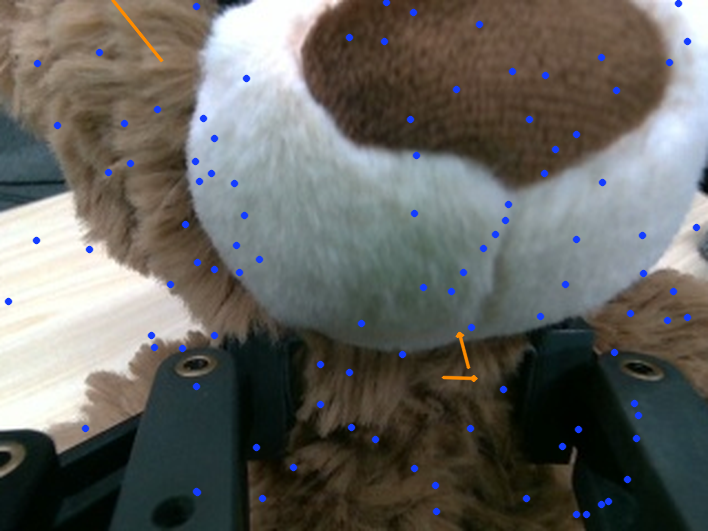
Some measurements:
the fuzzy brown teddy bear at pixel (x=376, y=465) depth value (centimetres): 8
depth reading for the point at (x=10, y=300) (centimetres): 29
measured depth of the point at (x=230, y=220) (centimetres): 6
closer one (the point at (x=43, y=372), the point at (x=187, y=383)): point at (x=187, y=383)
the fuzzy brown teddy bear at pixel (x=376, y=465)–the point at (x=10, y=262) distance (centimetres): 33
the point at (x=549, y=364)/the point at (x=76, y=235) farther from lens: point at (x=76, y=235)
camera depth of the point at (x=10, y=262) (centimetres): 31
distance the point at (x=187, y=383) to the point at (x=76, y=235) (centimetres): 32
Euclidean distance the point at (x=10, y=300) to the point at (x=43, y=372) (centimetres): 7
